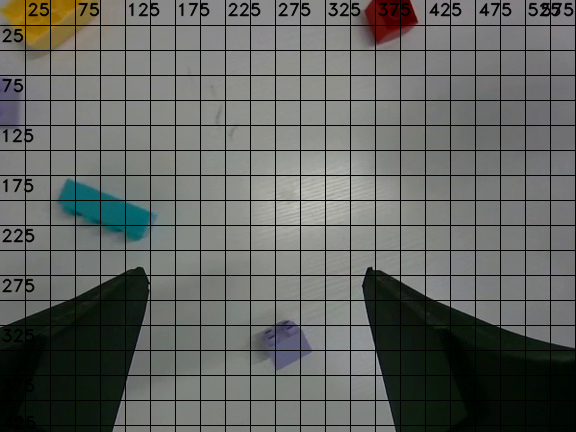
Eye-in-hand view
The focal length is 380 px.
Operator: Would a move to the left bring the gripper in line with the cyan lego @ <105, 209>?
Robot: yes
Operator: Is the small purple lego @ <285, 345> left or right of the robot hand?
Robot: right
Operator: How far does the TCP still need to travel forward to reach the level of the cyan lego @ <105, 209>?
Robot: 10.5 centimetres
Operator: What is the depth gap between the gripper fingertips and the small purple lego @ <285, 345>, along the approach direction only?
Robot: 4.0 centimetres
